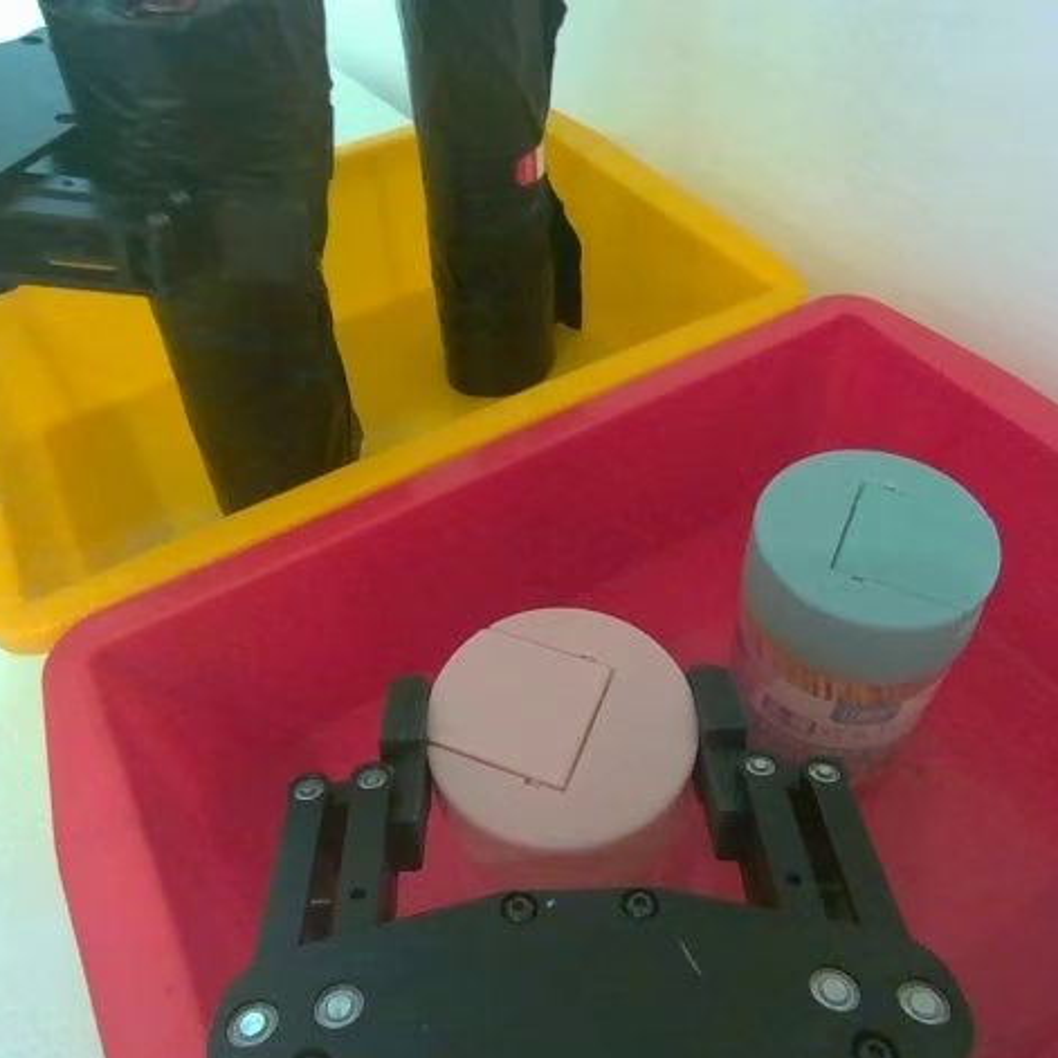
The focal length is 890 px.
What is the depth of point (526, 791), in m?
0.16
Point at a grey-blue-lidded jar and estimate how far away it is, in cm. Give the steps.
Position in the image: (872, 555)
Opposite edges: (744, 585), (972, 634)
Size in pixels = sqrt((972 - 744)**2 + (634 - 585)**2) = 233 px
True size ~ 4.5 cm
Distance from the camera = focal length * true size / size in pixels = 890 * 4.5 / 233 = 17.2 cm
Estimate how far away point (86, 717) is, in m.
0.18
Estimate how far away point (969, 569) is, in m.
0.17
